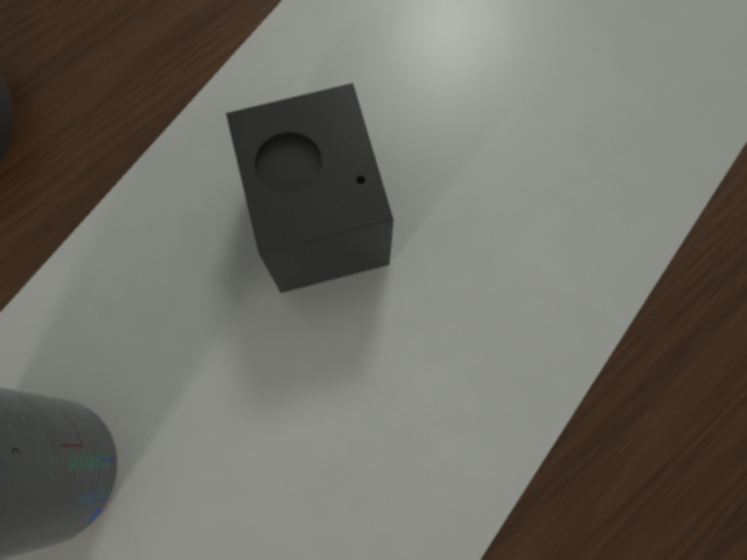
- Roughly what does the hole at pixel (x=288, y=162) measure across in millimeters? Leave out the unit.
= 28
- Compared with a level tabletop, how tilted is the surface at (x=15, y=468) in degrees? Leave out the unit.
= 90
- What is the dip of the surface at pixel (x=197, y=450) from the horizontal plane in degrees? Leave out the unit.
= 0
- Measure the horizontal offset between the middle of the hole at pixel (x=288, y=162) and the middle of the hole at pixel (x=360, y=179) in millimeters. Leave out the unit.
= 32
